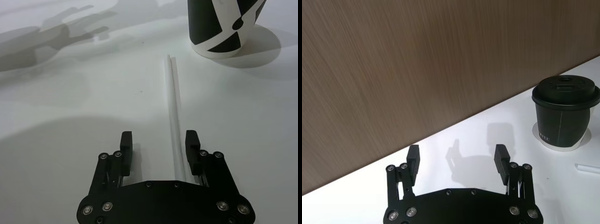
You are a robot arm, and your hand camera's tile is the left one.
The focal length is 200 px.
Operator: Which one is closer up, pixel (297,182) or pixel (111,223)?
Robot: pixel (111,223)
Operator: What's the distance to the straw @ (174,112) from the camera position?
Robot: 203 mm
Operator: Please identify which of pixel (126,6) and pixel (224,153) is nearest the camera.
Robot: pixel (224,153)
Operator: 100 mm: is pixel (38,173) farther than that from the camera? Return a boolean.
Robot: true
Operator: Give the depth of the cup @ (224,17) relative to the camera.
Robot: 191 mm
Operator: So is pixel (9,81) further from the camera than 400 mm, would you say? Return a boolean.
Robot: false
